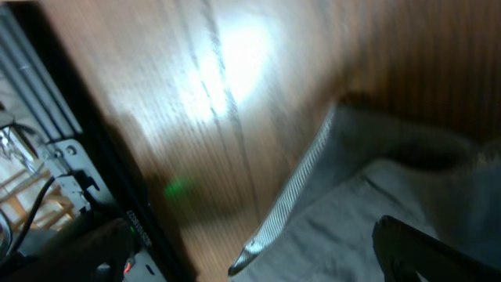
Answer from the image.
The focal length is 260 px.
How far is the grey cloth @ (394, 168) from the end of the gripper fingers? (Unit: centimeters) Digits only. 9.9
